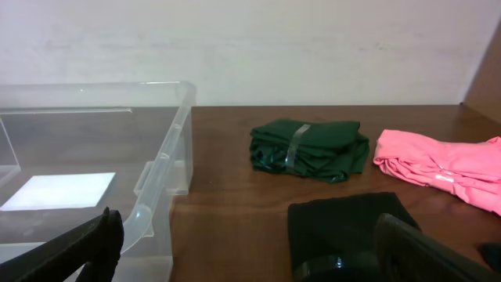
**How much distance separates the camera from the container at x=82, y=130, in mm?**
371 millimetres.

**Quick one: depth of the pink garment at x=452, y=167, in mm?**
345 millimetres.

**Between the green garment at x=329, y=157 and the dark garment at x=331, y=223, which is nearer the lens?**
The dark garment.

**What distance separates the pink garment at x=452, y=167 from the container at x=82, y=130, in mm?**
528 millimetres.

